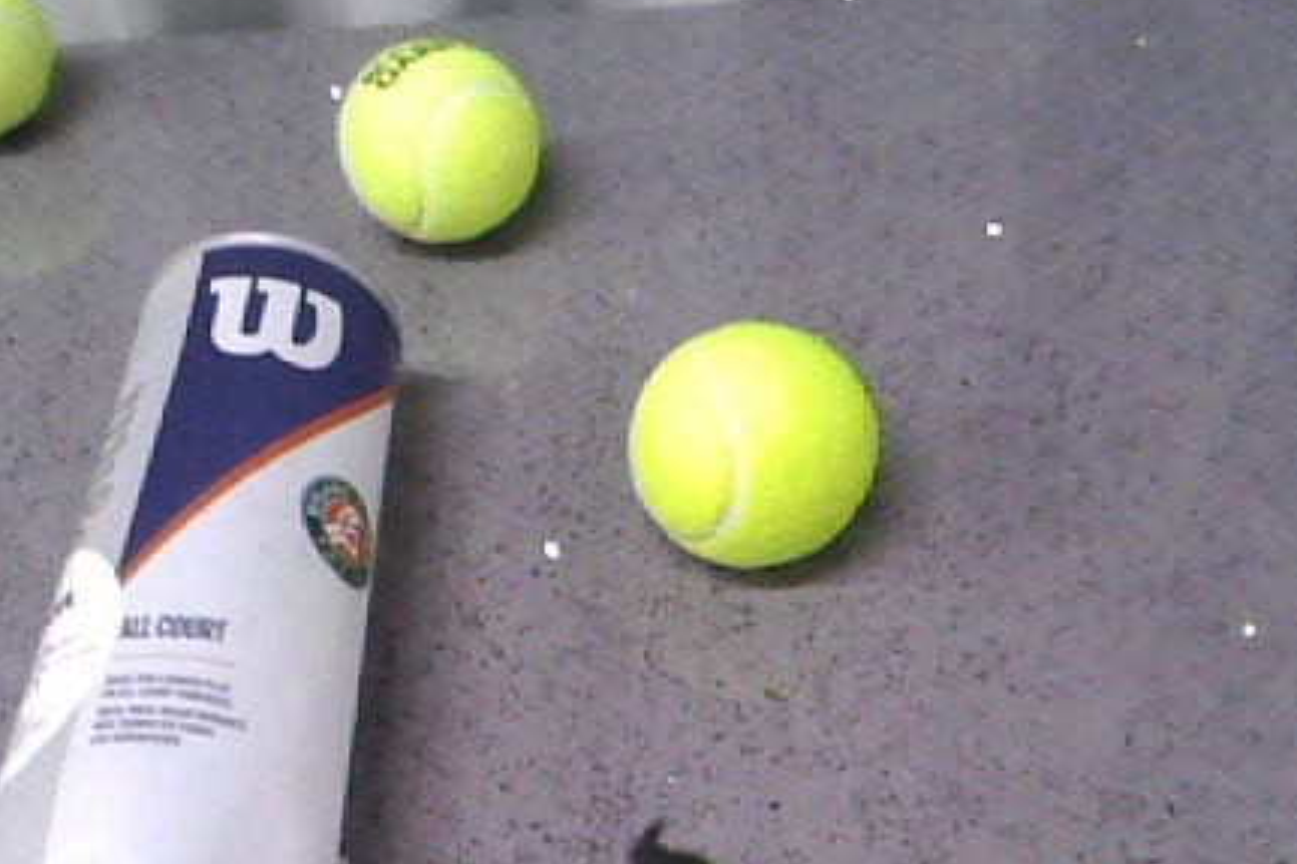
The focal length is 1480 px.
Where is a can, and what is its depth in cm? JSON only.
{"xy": [154, 859], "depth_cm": 29.1}
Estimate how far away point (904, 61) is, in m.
0.587
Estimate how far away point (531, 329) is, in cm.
49.2
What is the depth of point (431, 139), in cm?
47.7
